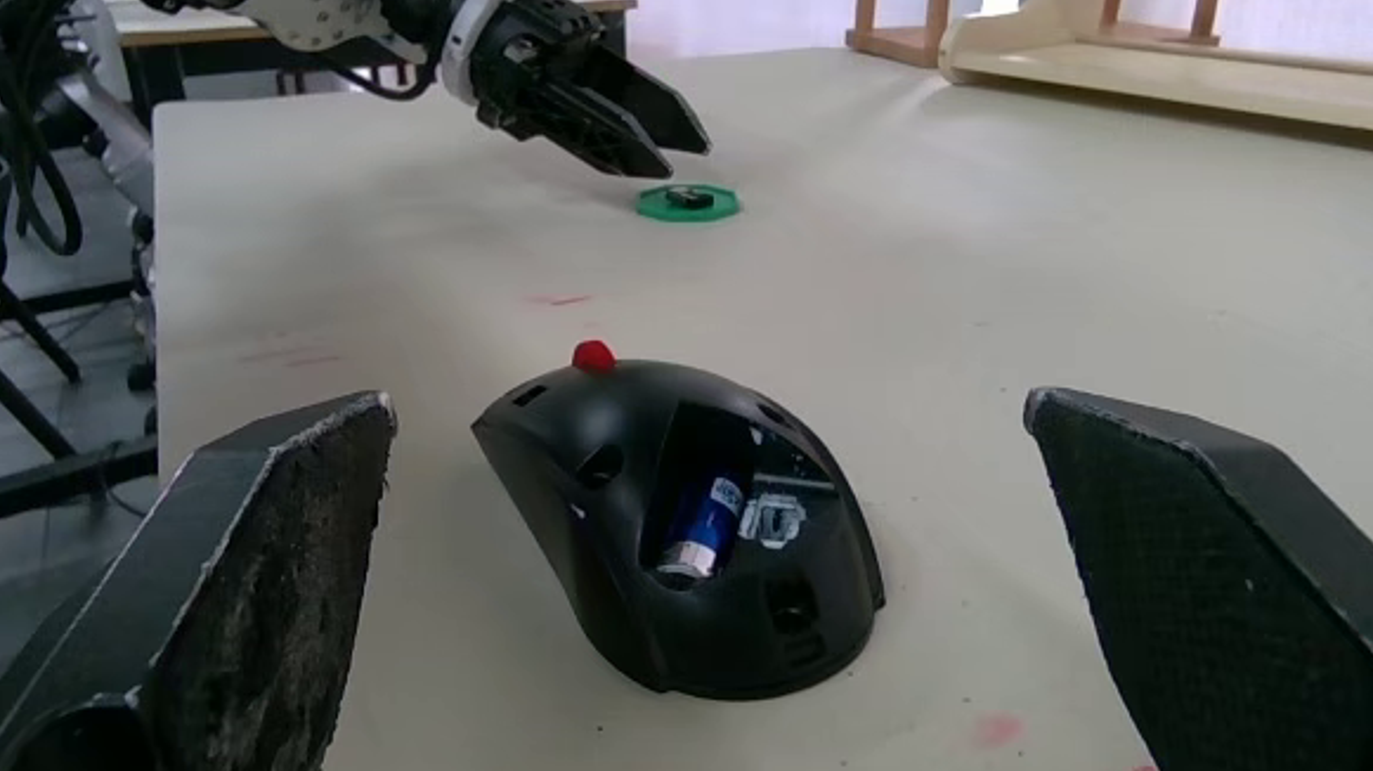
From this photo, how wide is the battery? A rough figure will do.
1 centimeter

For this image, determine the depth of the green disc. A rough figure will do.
43 centimeters

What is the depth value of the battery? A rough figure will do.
18 centimeters

